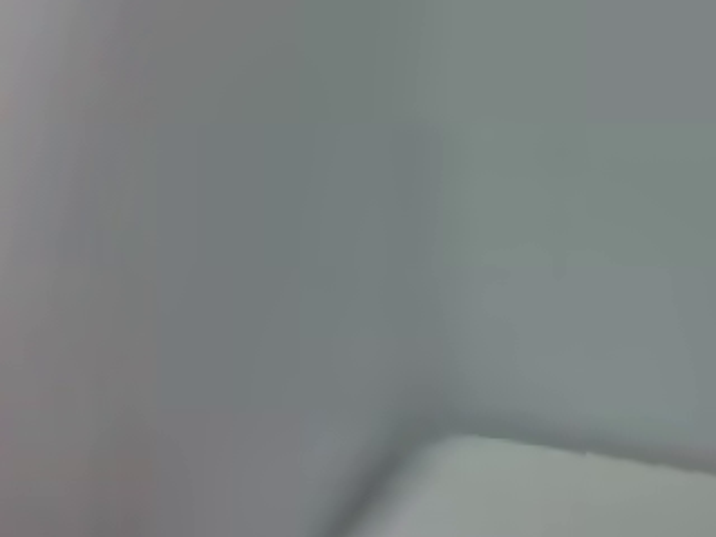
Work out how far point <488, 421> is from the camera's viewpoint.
907 mm, roughly.
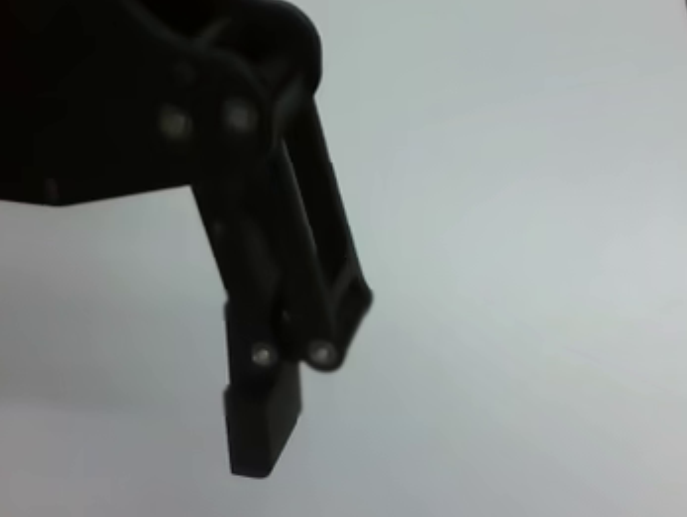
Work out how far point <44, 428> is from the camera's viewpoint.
272 mm, roughly.
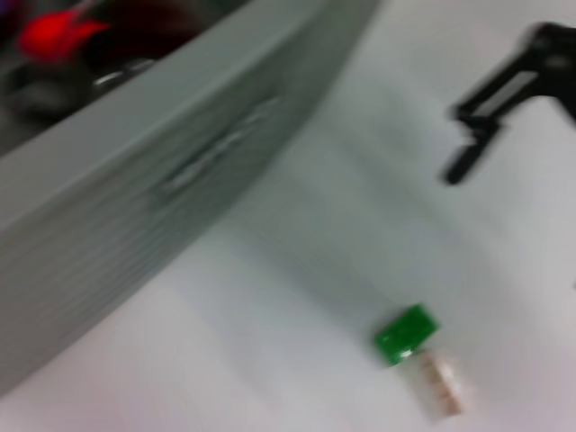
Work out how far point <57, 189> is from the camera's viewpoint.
89 mm, roughly.
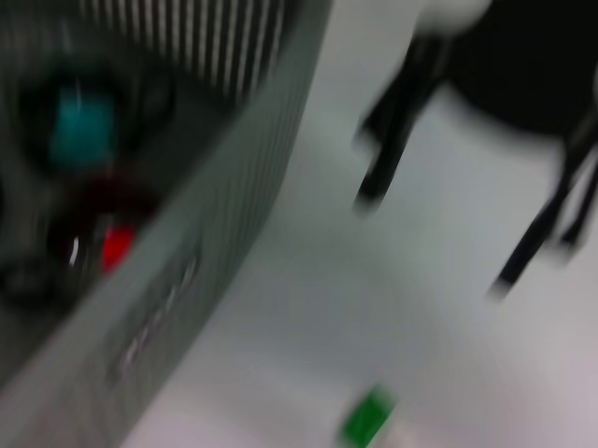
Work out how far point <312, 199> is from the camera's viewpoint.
349 mm, roughly.
